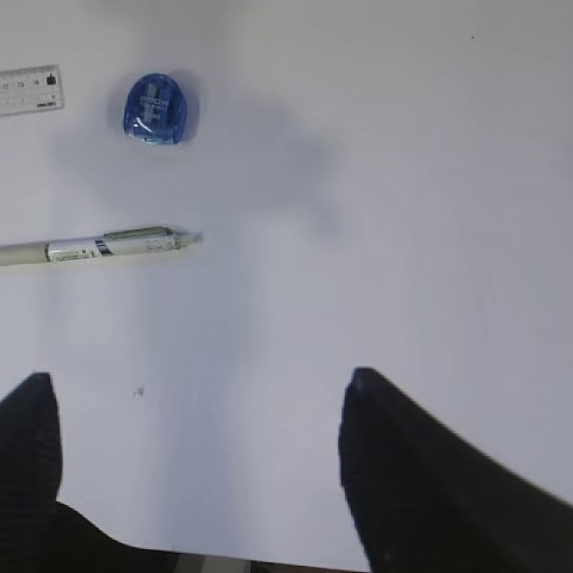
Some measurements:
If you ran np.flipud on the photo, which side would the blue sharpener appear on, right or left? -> left
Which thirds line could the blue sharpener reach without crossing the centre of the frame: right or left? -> left
